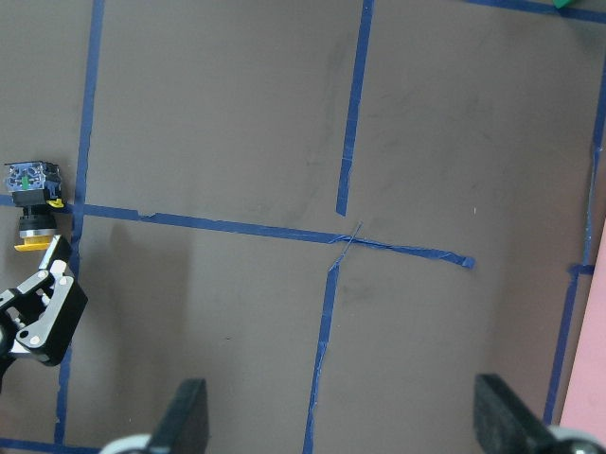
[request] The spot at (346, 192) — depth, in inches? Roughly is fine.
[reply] 16 inches or so.
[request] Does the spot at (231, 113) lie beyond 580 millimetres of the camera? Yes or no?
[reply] No.
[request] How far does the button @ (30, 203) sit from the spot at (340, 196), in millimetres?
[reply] Just about 270 millimetres.
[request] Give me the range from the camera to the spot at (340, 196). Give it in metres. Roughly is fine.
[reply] I'd say 0.41 metres.
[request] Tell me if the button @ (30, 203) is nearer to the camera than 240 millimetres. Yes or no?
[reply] No.
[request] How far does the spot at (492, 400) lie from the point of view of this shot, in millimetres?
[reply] It's roughly 130 millimetres from the lens.
